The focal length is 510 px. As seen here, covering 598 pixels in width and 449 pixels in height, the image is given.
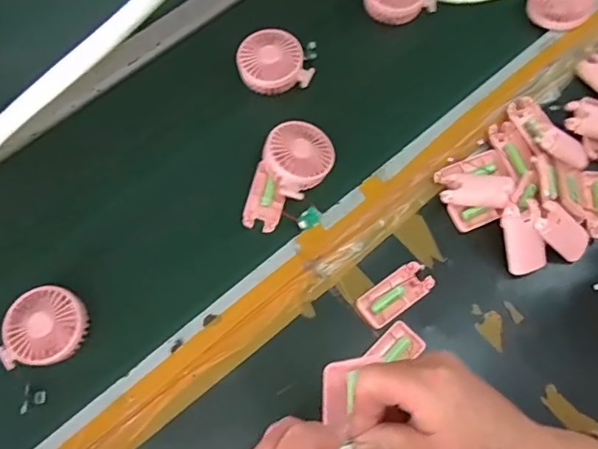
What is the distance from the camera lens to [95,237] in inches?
31.36

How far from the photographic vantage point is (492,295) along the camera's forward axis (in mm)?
649

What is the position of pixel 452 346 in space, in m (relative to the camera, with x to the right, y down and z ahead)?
(0.190, 0.152, 0.632)

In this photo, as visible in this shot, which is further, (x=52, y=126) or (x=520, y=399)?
(x=52, y=126)

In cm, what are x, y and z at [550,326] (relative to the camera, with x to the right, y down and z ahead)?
(31.6, 12.9, 64.1)

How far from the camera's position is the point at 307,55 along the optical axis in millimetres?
765

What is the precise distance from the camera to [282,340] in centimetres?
82.4

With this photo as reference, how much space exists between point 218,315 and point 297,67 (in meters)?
0.359

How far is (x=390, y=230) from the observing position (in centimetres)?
69.2

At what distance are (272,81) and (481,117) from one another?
0.293m

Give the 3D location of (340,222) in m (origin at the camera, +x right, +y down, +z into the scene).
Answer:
(0.055, -0.002, 0.667)

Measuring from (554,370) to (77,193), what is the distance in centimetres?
72.3

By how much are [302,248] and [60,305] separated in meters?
0.302

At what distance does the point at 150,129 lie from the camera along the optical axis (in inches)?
32.50

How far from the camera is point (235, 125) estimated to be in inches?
32.78

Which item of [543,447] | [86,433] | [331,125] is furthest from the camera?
[331,125]

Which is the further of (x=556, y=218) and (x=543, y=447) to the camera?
(x=556, y=218)

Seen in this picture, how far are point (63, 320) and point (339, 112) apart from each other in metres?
0.507

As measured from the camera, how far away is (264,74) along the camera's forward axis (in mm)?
714

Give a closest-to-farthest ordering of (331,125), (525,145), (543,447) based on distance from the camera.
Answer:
(543,447)
(525,145)
(331,125)

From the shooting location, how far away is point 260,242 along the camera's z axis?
815 millimetres

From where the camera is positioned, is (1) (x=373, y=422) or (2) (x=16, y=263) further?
(2) (x=16, y=263)
